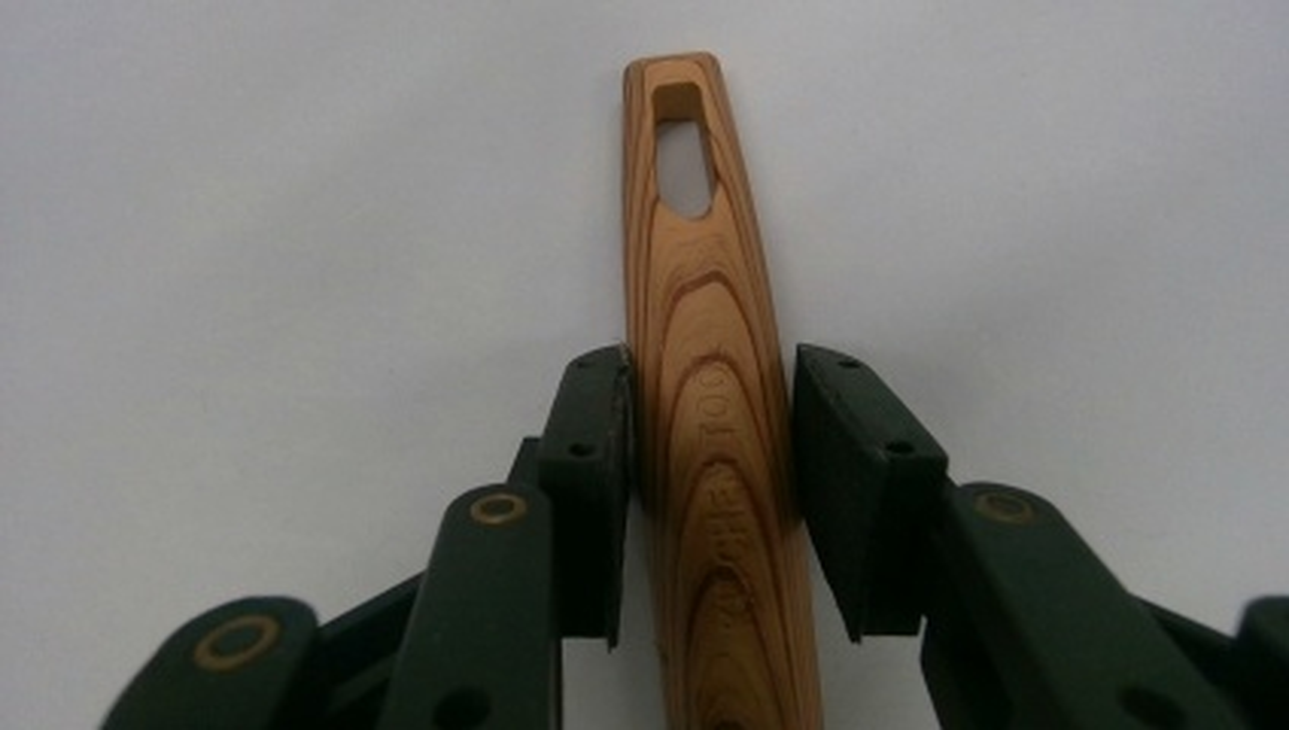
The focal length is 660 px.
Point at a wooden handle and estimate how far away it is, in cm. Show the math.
Pixel: (728, 555)
Endpoints: (640, 402), (782, 388)
Size in pixels = √((782 − 640)² + (402 − 388)²) = 143 px
Real size ≈ 1.9 cm
Depth = focal length × real size / size in pixels = 660 × 1.9 / 143 = 8.8 cm
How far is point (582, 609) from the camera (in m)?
0.074
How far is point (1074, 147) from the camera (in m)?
0.108
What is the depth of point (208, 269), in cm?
11.4
